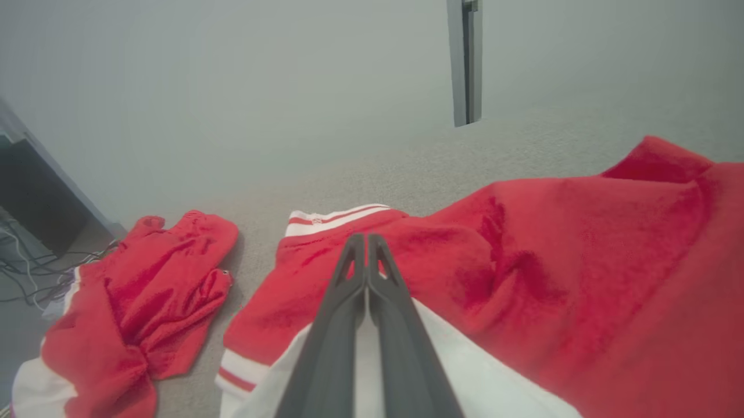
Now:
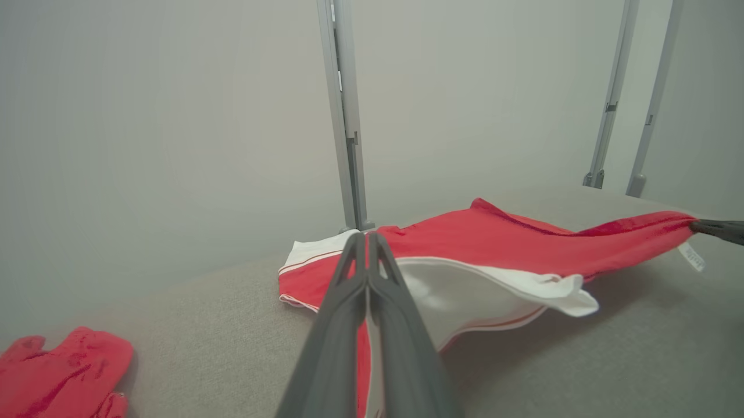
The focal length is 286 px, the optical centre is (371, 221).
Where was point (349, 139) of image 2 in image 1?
[465, 6]
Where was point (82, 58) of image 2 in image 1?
out of view
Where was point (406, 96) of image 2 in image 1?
out of view
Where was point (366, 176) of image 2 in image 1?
[485, 57]
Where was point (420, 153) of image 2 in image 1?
[564, 18]
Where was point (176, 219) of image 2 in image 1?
[277, 118]
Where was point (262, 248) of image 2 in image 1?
[361, 151]
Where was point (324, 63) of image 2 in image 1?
out of view
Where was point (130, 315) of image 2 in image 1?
[238, 202]
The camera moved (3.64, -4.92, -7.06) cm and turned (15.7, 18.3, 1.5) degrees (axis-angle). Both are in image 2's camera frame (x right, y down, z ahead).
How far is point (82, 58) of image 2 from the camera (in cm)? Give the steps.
Match in image 1: out of view, so can't triangulate
Depth by eye ~ 48.3 cm
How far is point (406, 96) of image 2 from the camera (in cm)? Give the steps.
Match in image 1: out of view, so can't triangulate
Depth by eye ~ 74.9 cm
